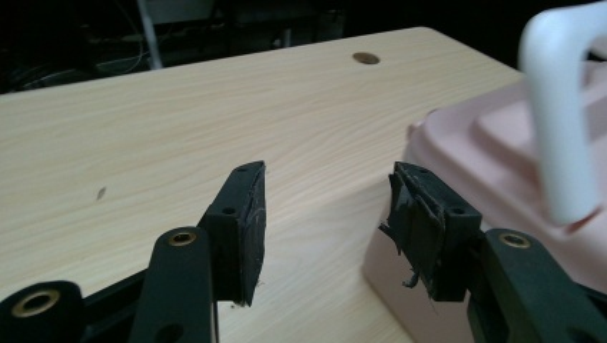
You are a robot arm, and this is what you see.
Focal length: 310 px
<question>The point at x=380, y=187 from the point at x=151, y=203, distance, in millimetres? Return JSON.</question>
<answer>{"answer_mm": 227}</answer>
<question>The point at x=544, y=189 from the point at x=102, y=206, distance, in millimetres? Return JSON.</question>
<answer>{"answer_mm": 318}</answer>
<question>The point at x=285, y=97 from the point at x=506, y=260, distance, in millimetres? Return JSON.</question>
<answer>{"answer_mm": 398}</answer>
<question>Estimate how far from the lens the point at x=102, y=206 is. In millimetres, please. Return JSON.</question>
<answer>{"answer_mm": 278}</answer>
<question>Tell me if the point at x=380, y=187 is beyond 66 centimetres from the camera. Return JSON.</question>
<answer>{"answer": false}</answer>
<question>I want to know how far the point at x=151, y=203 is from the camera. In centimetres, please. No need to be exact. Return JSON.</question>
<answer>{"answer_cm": 29}</answer>
